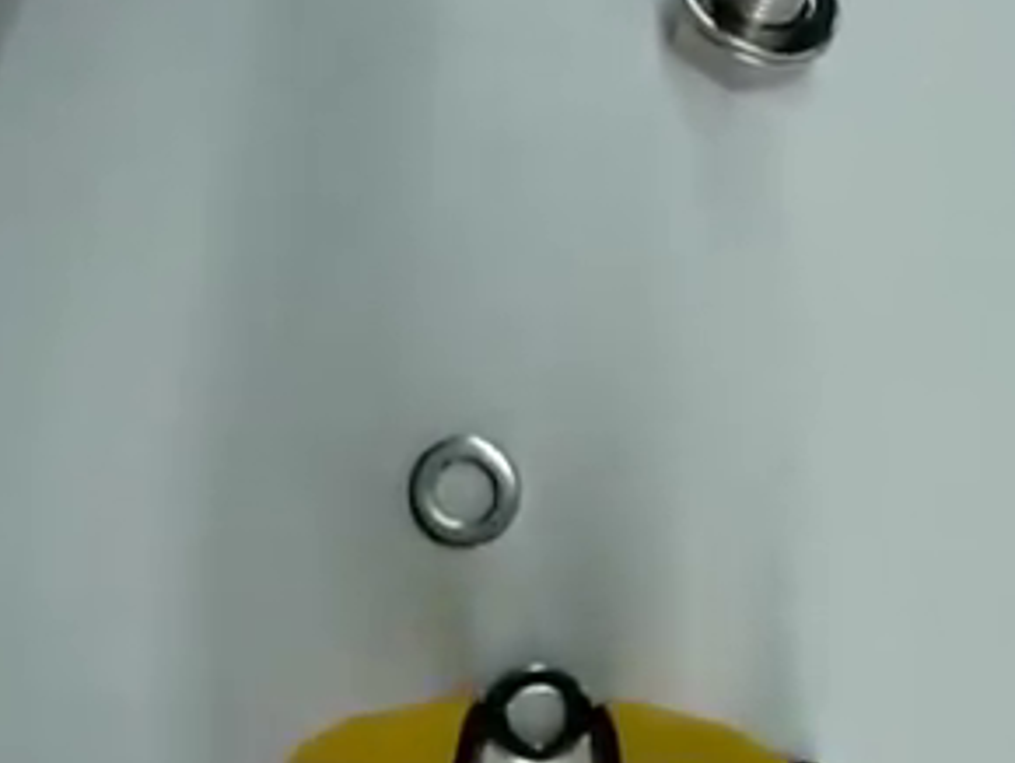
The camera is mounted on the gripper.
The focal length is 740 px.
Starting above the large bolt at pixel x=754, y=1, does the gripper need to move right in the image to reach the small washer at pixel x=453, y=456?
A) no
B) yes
A
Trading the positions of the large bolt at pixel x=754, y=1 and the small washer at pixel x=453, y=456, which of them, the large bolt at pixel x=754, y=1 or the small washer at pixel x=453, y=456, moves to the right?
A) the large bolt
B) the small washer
B
